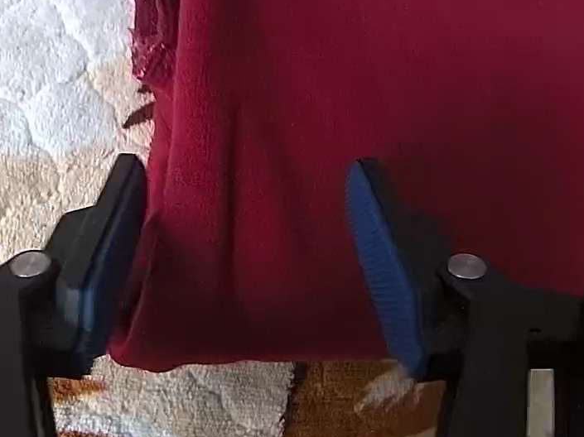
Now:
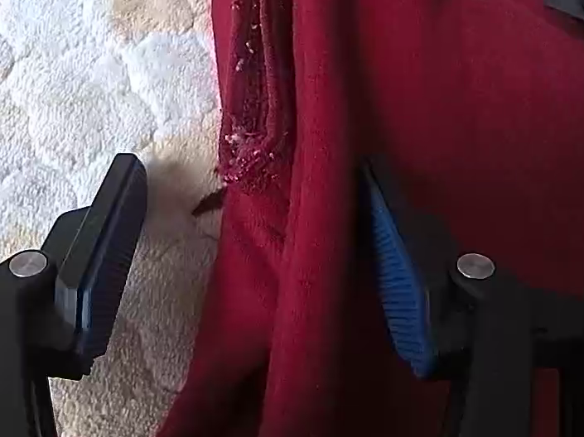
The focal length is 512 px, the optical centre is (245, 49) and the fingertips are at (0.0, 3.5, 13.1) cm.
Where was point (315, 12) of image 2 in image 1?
out of view
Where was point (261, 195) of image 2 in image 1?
[158, 85]
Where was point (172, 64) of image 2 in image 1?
[98, 9]
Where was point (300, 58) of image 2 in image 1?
out of view
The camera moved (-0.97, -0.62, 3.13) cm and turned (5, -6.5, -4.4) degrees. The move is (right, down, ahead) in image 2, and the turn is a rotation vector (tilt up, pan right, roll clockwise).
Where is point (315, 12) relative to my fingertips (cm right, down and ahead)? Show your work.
In image 1: out of view, so can't triangulate
Depth by eye ≈ 11.9 cm
Right of the camera = (x − centre x) × depth ÷ focal length = (315 − 245) × 11.9 ÷ 512 = 1.6 cm
Down from the camera = (y − centre y) × depth ÷ focal length = (12 − 49) × 11.9 ÷ 512 = -0.9 cm
Offset = (right, down, depth) − fingertips = (1.6, -0.9, 11.9) − (0.0, 3.5, 13.1) = (1.6, -4.4, -1.2) cm
Would the fingertips close on that exact spot? no
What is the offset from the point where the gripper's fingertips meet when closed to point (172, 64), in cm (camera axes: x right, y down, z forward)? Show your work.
In image 1: (98, 9)
Lens distortion: too large to triangulate
Depth by eye ≈ 14.7 cm
Right of the camera = (x − centre x) × depth ÷ focal length = (172 − 245) × 14.7 ÷ 512 = -2.1 cm
Down from the camera = (y − centre y) × depth ÷ focal length = (64 − 49) × 14.7 ÷ 512 = 0.4 cm
Offset = (right, down, depth) − fingertips = (-2.1, 0.4, 14.7) − (0.0, 3.5, 13.1) = (-2.1, -3.1, 1.6) cm
Would the fingertips close on that exact spot? no
